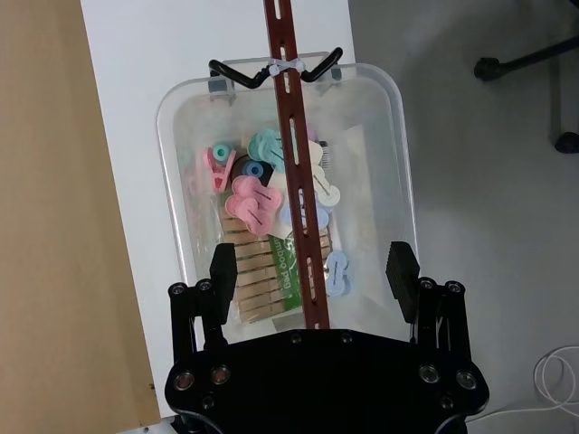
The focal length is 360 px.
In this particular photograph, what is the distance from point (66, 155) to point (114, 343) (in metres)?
0.24

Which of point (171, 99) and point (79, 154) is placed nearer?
point (171, 99)

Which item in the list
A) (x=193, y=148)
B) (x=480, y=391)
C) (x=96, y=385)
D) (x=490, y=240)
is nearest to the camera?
(x=480, y=391)

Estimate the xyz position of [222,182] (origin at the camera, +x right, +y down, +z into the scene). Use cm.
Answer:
(-7.1, -3.8, 38.9)

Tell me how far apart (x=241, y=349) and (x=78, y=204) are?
15.69 inches

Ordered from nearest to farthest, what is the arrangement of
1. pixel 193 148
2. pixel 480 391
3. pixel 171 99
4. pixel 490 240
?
1. pixel 480 391
2. pixel 171 99
3. pixel 193 148
4. pixel 490 240

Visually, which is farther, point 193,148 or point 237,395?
point 193,148

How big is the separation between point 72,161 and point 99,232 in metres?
0.09

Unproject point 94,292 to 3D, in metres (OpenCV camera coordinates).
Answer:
(-0.242, 0.095, 0.442)

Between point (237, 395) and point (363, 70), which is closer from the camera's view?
point (237, 395)

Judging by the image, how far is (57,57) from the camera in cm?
41.5

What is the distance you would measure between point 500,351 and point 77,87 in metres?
1.51

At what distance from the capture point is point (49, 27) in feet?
1.35

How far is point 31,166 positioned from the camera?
41.7 centimetres

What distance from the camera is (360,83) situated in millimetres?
308

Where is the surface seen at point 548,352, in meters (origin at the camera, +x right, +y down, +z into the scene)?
(0.979, 0.506, 1.317)

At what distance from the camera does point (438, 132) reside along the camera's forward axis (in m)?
1.23

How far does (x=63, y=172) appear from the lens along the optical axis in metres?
0.42

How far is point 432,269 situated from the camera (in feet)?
4.14

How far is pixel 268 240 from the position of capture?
1.318 ft

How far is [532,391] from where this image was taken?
4.209ft

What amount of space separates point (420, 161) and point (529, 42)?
24.95 inches

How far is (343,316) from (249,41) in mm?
346
